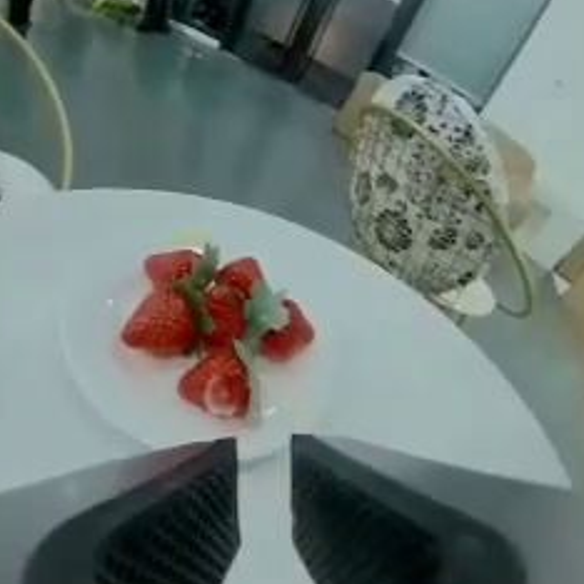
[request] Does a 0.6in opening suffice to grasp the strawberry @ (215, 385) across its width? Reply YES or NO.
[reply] NO
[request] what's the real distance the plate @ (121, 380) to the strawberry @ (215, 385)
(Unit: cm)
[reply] 4.4cm
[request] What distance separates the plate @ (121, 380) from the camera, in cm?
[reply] 16.4cm
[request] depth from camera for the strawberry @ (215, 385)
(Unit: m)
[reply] 0.168m
